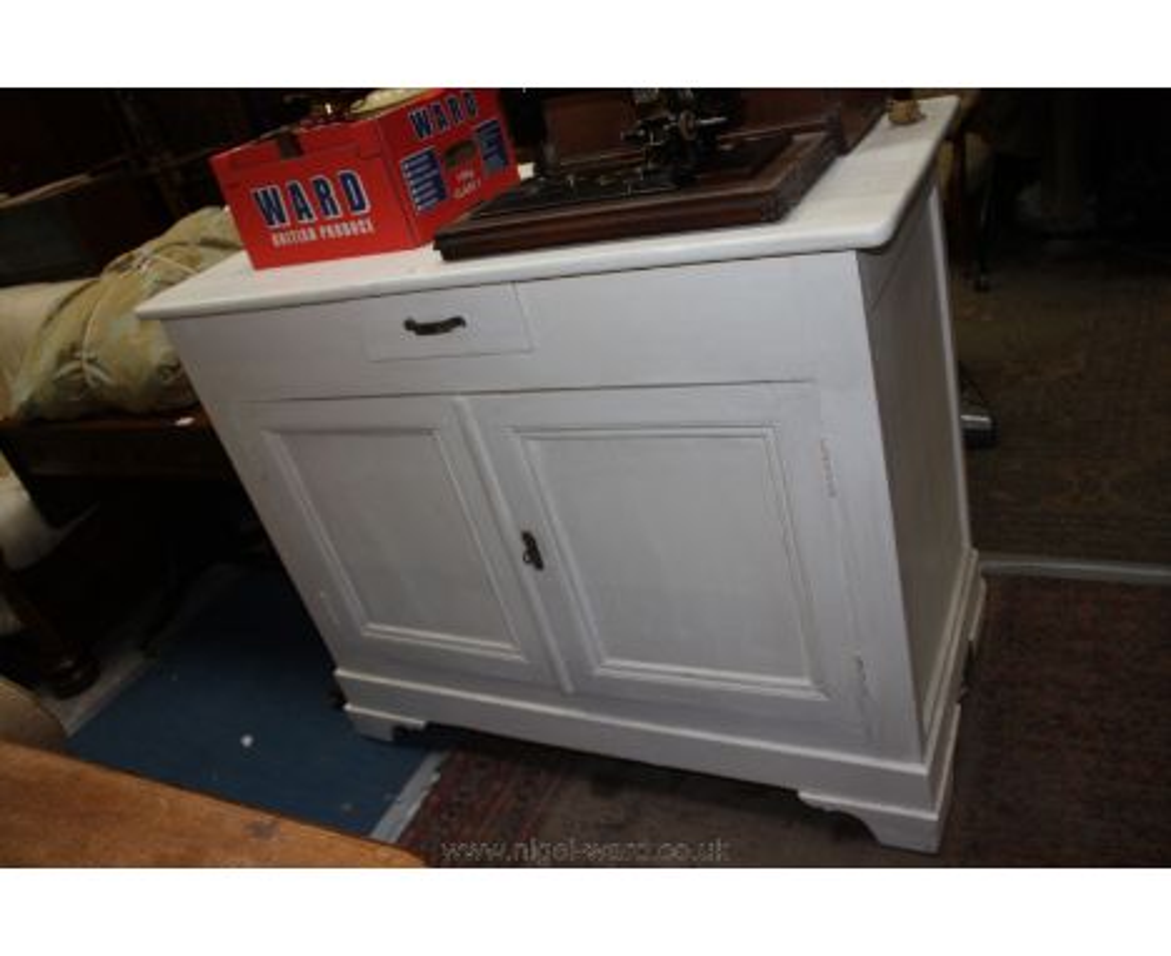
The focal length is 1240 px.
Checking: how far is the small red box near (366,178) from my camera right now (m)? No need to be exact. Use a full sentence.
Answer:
The small red box near (366,178) sits 1.9 meters from the camera.
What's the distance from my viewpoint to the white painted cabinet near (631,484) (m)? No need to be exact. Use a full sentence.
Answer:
Relative to the camera, the white painted cabinet near (631,484) sits at a depth of 1.8 meters.
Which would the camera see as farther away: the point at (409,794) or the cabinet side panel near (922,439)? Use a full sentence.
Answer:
Looking at the point at (409,794) and the cabinet side panel near (922,439), the one further back is the point at (409,794).
